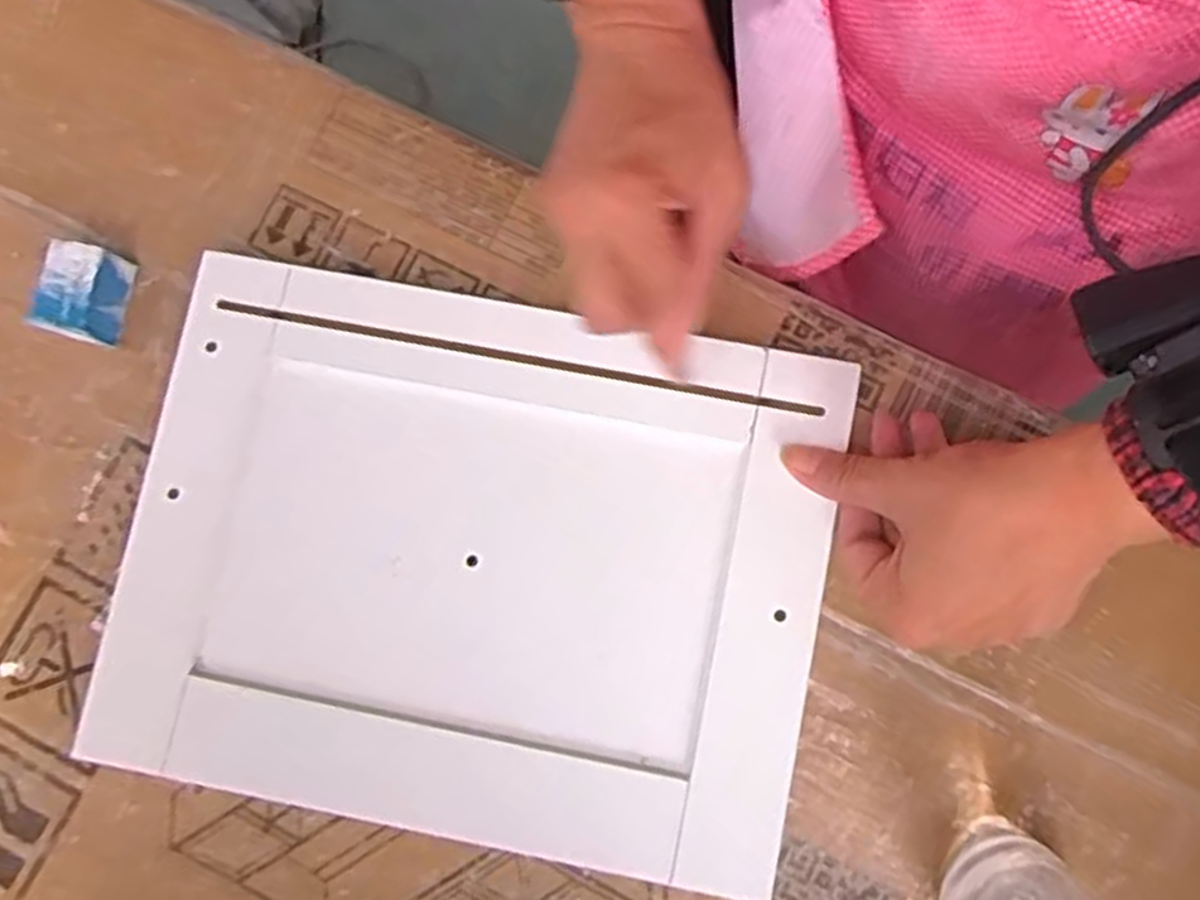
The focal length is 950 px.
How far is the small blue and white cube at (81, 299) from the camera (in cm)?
41.2
